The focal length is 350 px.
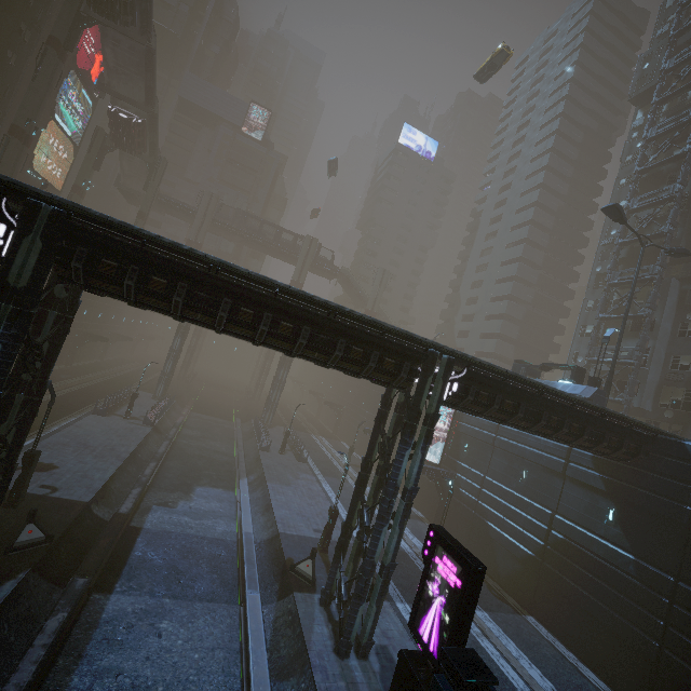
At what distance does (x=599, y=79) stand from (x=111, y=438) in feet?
273

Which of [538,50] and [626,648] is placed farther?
[538,50]

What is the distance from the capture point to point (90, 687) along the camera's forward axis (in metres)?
10.3

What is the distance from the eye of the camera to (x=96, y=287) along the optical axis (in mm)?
10391

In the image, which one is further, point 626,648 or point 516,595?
point 516,595

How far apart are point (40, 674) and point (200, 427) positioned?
31914 millimetres

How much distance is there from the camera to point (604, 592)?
56.6 ft

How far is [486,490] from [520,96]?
73.5 metres

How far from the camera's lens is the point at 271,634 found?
1409cm

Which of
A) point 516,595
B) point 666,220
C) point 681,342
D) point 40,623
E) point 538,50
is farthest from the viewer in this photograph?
point 538,50

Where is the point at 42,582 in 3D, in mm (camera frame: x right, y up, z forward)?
(-11210, -8772, 12789)

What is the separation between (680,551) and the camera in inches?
604

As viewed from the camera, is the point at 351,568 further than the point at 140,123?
No

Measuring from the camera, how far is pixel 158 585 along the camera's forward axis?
589 inches

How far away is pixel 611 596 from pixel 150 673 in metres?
20.2

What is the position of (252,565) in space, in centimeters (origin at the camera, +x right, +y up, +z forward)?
(-465, -1093, 1719)

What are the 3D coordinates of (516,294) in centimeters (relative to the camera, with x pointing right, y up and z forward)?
(2535, 760, 5119)

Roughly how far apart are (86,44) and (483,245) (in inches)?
2502

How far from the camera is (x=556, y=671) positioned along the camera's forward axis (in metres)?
16.0

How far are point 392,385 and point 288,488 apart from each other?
60.9ft

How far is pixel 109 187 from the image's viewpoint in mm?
68375

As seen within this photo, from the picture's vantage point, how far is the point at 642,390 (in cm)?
2992

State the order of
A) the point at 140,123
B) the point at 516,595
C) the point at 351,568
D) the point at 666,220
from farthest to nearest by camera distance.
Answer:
the point at 140,123
the point at 666,220
the point at 516,595
the point at 351,568
